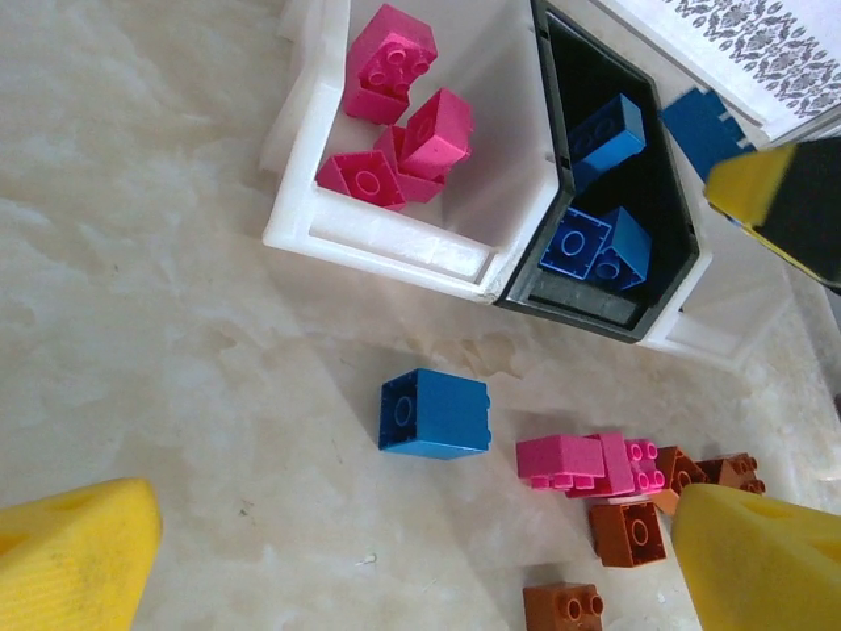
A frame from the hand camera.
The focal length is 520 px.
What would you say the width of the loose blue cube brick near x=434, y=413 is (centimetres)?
5.0

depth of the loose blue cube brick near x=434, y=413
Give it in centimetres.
21.8

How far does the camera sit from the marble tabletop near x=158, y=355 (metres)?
0.196

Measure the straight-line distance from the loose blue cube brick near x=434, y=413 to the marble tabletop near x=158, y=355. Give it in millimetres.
111

